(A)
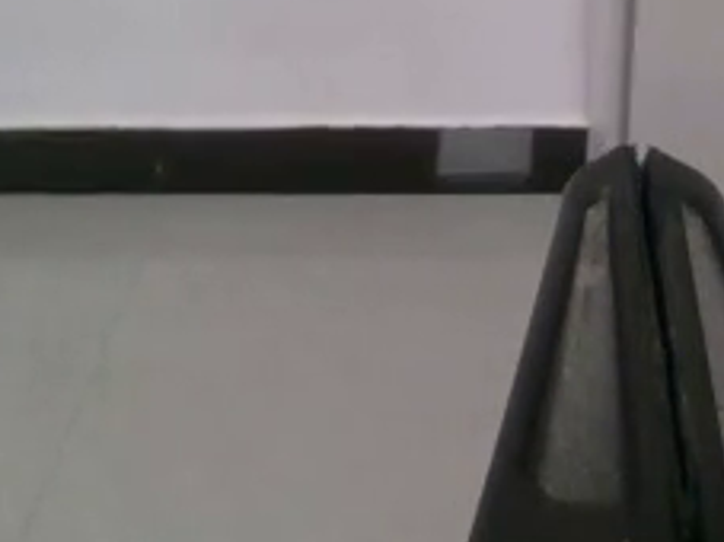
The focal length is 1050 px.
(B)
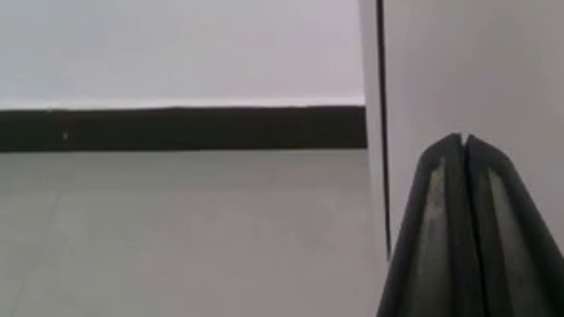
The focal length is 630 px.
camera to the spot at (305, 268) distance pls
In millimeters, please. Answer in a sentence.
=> It's roughly 559 mm from the lens.
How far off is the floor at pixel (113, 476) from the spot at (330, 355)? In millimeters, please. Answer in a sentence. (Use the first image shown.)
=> It comes to 146 mm.
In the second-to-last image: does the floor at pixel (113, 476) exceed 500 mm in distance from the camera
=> Yes.
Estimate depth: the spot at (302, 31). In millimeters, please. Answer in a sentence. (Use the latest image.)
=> It's roughly 547 mm from the lens.
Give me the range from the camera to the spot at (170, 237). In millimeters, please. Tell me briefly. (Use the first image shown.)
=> Somewhere near 777 mm.
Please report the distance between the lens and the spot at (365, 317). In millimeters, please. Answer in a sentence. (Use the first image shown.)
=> The spot at (365, 317) sits about 703 mm away.
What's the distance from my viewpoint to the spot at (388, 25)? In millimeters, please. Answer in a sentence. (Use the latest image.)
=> The spot at (388, 25) sits about 271 mm away.
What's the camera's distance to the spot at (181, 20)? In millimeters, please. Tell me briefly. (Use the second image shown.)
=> Estimated at 554 mm.
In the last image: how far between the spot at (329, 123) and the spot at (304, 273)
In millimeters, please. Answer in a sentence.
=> It comes to 147 mm.
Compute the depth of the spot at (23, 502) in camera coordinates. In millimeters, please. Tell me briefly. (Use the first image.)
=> 646 mm.
